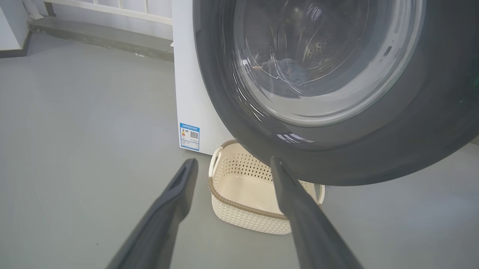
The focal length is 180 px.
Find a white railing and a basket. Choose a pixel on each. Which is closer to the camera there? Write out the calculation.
White railing: at (118, 10), depth ≈ 101.1 cm
Basket: at (240, 180), depth ≈ 57.9 cm
Depths: 57.9 < 101.1
Closer to the camera: basket
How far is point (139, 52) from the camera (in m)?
1.057
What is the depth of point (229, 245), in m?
0.431
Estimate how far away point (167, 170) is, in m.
0.558
